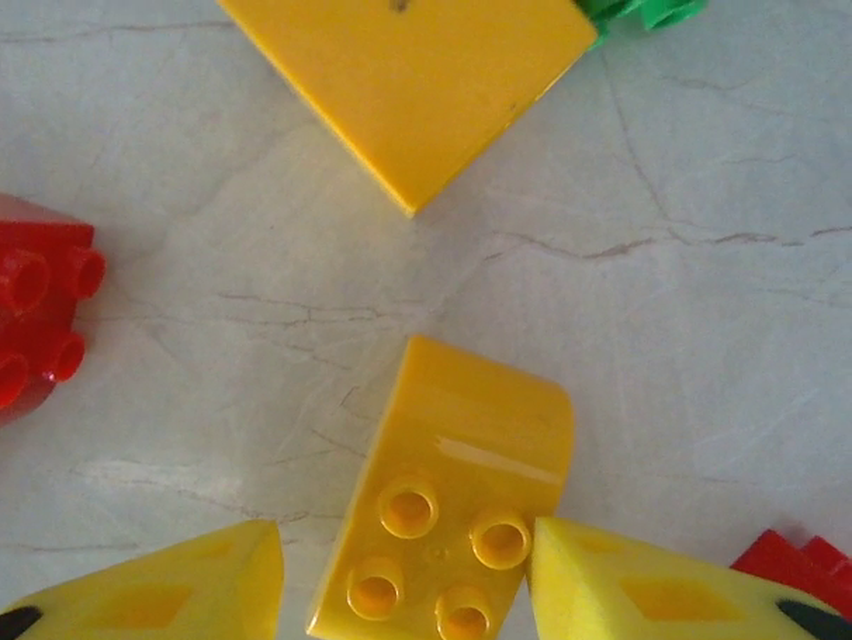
Question: Straight-line check: does the red lego near (26, 260) lie within 3.4 cm of the fingertips?
(1) Yes (2) No
Answer: (2) No

Question: Based on the image, should the gripper go left or right to approach the yellow lego near (468, 460)?
(1) left (2) right
Answer: (2) right

Question: Relative to the photo, should the yellow lego near (468, 460) be pushed down or up so it arrives at the red lego near (26, 260)?
(1) up (2) down
Answer: (1) up

